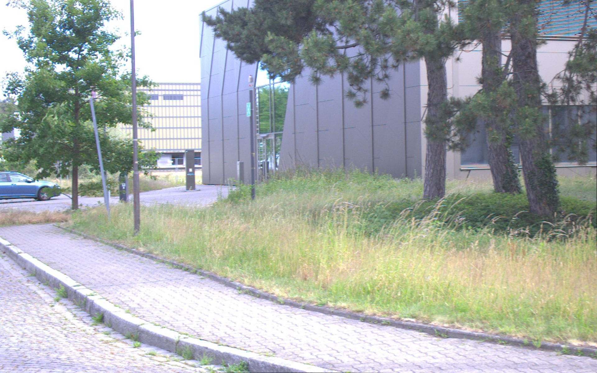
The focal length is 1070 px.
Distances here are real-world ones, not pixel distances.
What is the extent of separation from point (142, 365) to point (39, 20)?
2285 centimetres

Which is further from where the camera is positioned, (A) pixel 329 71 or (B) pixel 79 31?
(B) pixel 79 31

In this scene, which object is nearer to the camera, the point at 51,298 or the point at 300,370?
the point at 300,370

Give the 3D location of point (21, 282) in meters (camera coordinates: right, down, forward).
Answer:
(-3.90, 1.40, 15.14)

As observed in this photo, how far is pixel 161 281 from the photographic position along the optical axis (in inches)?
518

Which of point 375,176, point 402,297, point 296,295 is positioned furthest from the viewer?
point 375,176

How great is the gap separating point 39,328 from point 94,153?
18885 mm

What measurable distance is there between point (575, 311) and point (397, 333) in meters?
1.52

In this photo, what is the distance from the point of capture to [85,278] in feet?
46.1

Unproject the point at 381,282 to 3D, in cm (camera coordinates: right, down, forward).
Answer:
(85, 100, 1072)

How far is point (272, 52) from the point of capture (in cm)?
2202

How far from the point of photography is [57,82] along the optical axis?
28043 mm

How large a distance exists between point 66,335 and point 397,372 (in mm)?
3861

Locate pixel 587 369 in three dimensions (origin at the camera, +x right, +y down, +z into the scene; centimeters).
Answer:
(214, 136, 784)

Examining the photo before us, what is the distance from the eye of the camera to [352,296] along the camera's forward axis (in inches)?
417

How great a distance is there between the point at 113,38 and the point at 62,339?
21.4 metres

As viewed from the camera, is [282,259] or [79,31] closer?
[282,259]

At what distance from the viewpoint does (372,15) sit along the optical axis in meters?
19.1

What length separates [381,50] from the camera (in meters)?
18.5

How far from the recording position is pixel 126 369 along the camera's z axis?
855 cm

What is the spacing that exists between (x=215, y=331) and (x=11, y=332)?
204 cm

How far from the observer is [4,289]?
548 inches

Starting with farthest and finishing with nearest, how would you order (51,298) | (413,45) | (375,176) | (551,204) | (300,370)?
(375,176) > (551,204) > (413,45) > (51,298) > (300,370)
